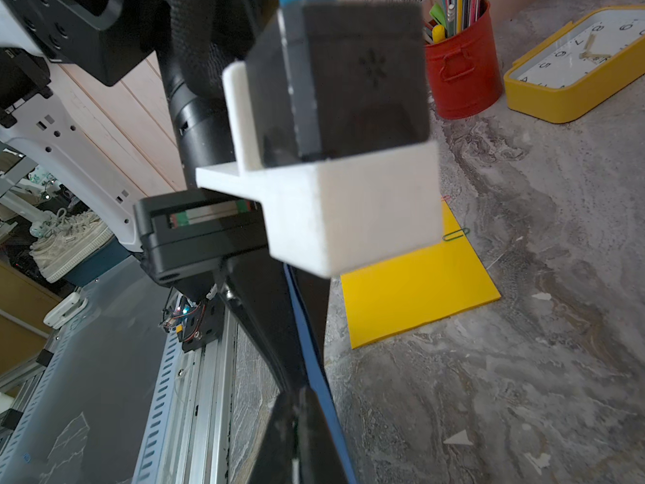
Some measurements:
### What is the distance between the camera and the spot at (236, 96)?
Somewhere near 2.9 inches.

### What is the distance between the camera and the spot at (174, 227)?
Somewhere near 4.3 inches.

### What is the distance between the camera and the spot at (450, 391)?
Somewhere near 11.3 inches.

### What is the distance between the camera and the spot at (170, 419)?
Somewhere near 16.5 inches.

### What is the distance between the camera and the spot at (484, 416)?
Somewhere near 10.5 inches.

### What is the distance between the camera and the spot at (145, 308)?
Somewhere near 24.9 inches.

